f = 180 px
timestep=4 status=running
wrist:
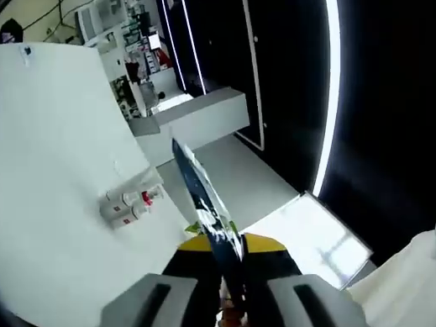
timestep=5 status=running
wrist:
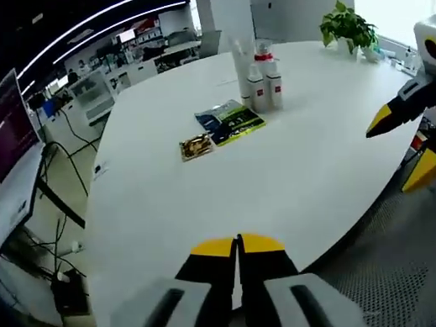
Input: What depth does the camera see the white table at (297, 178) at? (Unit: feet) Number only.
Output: 0.8
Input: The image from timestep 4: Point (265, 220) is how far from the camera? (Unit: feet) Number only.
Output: 9.0
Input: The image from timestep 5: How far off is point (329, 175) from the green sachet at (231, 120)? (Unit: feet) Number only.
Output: 0.8
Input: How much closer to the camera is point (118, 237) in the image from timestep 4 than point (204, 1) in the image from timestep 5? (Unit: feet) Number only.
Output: 5.0
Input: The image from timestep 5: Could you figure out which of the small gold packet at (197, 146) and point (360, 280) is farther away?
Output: small gold packet at (197, 146)
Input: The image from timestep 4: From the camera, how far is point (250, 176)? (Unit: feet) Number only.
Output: 11.4
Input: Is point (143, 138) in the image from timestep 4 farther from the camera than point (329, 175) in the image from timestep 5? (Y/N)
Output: Y.
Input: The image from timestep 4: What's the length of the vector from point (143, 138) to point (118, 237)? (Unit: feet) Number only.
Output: 8.5
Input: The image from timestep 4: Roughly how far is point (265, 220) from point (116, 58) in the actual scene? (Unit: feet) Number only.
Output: 10.5
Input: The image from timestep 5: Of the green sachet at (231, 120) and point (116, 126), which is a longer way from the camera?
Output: point (116, 126)
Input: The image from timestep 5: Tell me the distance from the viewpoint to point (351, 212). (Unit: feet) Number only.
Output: 0.6
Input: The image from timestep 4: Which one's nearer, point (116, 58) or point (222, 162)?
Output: point (116, 58)
